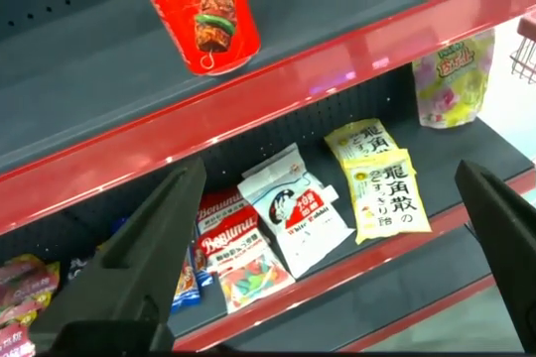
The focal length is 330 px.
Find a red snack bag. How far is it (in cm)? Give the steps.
Position in the image: (210, 25)
Endpoints: (173, 37), (258, 37)
Size in pixels = 258 − 173 = 85 px
Physical size ≈ 6.4 cm
Distance = focal length × physical size ÷ size in pixels = 330 × 6.4 ÷ 85 = 24.8 cm
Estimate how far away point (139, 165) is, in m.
0.260
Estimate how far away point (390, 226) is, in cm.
59.0
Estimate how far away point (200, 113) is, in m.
0.258
